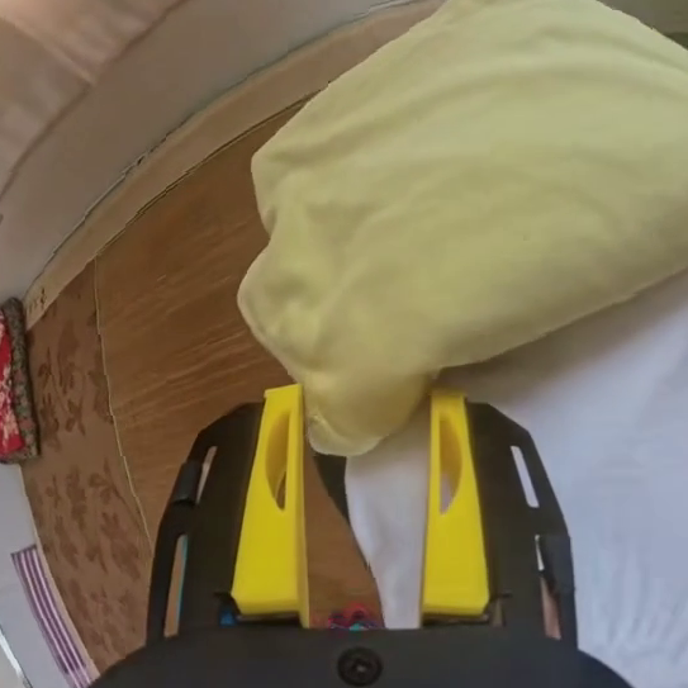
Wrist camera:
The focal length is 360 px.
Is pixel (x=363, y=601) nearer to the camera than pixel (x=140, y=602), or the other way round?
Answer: Pixel (x=363, y=601).
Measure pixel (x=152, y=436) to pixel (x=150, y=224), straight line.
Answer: Roughly 19.8 inches.
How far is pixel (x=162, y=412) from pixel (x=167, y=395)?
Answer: Roughly 1.7 inches.
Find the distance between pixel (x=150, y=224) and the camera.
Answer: Roughly 31.0 inches.
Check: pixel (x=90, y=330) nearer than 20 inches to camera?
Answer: No.
